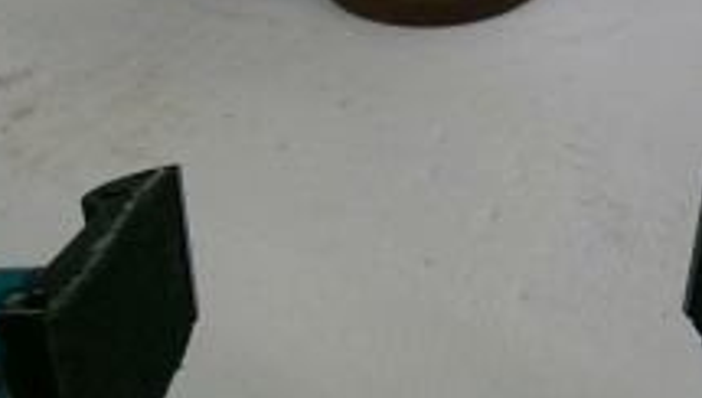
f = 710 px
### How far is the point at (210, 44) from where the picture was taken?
31.3 cm.

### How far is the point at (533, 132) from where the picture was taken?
24.7 cm.

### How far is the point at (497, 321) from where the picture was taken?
18.8 cm.

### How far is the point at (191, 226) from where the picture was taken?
22.7 cm.

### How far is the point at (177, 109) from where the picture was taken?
27.8 cm.

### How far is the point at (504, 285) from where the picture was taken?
19.7 cm.

